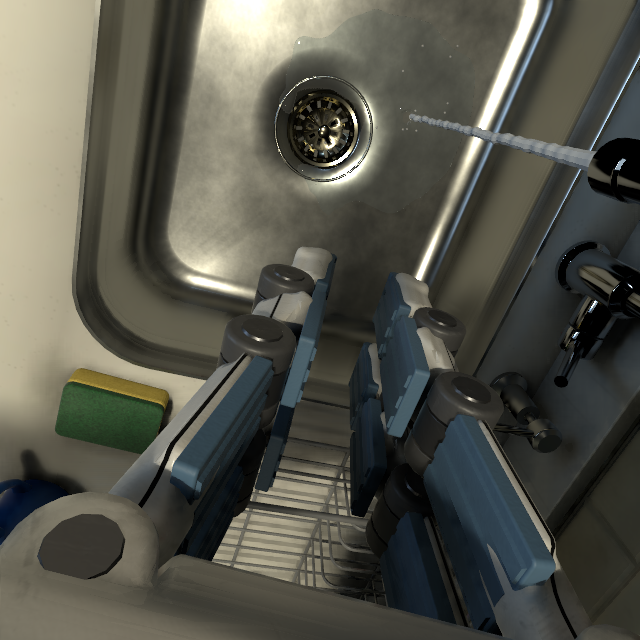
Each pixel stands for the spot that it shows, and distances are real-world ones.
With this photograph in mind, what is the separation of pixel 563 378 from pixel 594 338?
3.68 inches

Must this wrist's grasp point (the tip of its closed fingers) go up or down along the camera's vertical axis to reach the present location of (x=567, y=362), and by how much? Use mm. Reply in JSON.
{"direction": "down", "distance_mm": 25}

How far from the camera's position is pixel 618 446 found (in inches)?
16.97

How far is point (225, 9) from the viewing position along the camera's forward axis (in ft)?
1.58

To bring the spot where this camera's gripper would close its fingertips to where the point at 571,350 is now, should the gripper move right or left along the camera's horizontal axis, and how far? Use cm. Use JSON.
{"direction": "right", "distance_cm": 21.2}

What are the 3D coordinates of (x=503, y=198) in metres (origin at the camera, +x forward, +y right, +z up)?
(0.514, 0.201, 0.133)

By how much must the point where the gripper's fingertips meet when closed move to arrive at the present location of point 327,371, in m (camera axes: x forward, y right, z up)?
(0.404, 0.002, -0.051)

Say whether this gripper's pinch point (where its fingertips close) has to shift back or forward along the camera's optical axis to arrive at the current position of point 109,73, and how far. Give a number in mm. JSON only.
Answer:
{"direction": "forward", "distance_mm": 228}

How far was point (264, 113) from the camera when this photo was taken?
52.8cm

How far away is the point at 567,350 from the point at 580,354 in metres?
0.01

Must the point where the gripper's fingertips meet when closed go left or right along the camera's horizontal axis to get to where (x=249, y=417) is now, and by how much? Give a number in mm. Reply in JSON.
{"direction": "left", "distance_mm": 19}

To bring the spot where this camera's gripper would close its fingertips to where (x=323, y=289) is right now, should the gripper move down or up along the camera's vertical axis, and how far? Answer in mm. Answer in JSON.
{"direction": "up", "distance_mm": 18}

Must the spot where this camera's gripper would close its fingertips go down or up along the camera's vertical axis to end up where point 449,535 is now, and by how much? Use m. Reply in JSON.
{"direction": "down", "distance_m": 0.029}

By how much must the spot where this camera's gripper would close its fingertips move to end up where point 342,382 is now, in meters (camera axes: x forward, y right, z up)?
(0.394, 0.019, -0.063)

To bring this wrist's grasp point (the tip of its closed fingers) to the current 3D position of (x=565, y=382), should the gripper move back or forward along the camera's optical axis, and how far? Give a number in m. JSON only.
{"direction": "forward", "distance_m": 0.210}

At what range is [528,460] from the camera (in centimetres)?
51.5

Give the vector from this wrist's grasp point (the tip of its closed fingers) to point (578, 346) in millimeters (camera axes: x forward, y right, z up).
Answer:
(267, 223, -14)

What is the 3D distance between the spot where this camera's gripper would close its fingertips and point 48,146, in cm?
35.3

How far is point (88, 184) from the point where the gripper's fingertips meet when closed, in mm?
341
